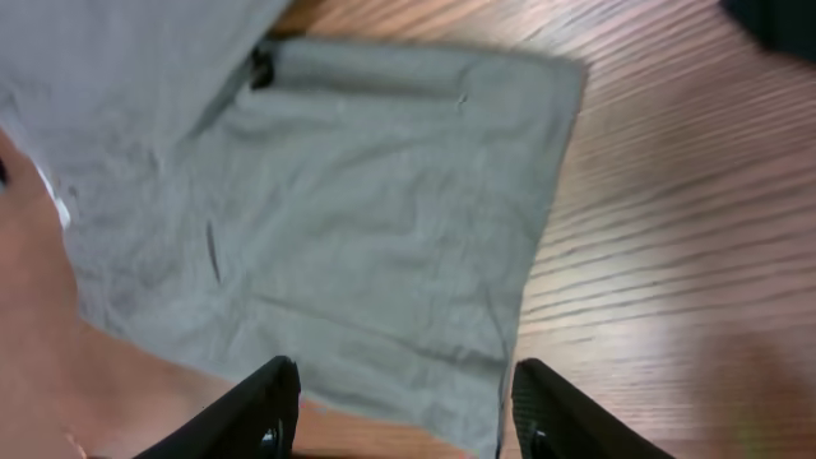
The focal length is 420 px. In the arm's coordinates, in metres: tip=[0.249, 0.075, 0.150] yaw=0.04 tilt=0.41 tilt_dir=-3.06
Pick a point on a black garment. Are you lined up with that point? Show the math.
Black garment: at (788, 23)
Spot straight below the gripper: (523, 176)
Error right in the picture ≈ 0.091 m
Error up in the picture ≈ 0.075 m
Picture right, in the arm's axes = (cos(yaw), sin(yaw)) = (cos(0.04), sin(0.04)) = (0.999, 0.040)
Picture up, in the arm's axes = (-sin(yaw), cos(yaw)) = (-0.040, 0.999)
Move = error right × picture right + error up × picture up = 0.091 × (0.999, 0.040) + 0.075 × (-0.040, 0.999) = (0.088, 0.079) m
Target = tip + move = (0.249, 0.075) + (0.088, 0.079) = (0.337, 0.154) m
Distance to move = √(0.088² + 0.079²) = 0.118 m
Lined up (within 0.02 m)? 0.118 ≥ 0.02, so no
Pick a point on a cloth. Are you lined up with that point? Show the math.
Cloth: at (310, 212)
Spot straight below the gripper: (523, 176)
Error right in the picture ≈ -0.149 m
Error up in the picture ≈ -0.048 m
Picture right, in the arm's axes = (cos(yaw), sin(yaw)) = (cos(0.04), sin(0.04)) = (0.999, 0.040)
Picture up, in the arm's axes = (-sin(yaw), cos(yaw)) = (-0.040, 0.999)
Move = error right × picture right + error up × picture up = -0.149 × (0.999, 0.040) + (-0.048) × (-0.040, 0.999) = (-0.147, -0.054) m
Target = tip + move = (0.249, 0.075) + (-0.147, -0.054) = (0.102, 0.021) m
Distance to move = √((-0.147)² + (-0.054)²) = 0.157 m
Lined up (within 0.02 m)? 0.157 ≥ 0.02, so no
